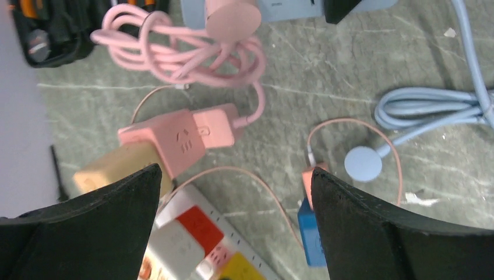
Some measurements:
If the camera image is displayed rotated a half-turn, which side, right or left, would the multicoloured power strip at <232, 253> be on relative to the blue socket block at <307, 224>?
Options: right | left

right

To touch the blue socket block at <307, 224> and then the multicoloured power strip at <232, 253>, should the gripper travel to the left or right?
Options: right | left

left

